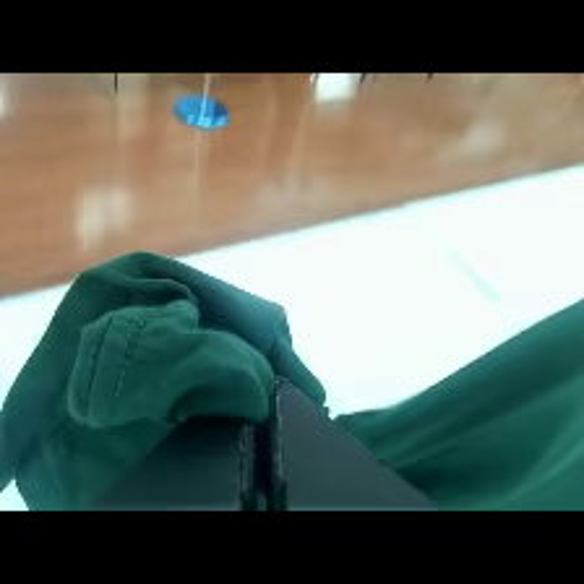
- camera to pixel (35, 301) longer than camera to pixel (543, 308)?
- No.
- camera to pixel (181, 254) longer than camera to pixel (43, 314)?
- Yes.
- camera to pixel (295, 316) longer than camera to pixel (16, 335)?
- Yes.
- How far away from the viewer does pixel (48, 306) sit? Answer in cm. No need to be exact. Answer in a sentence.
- Pixel (48, 306) sits 85 centimetres from the camera.
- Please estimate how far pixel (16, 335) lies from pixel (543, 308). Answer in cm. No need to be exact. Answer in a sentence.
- The 3D distance between pixel (16, 335) and pixel (543, 308) comes to 84 centimetres.
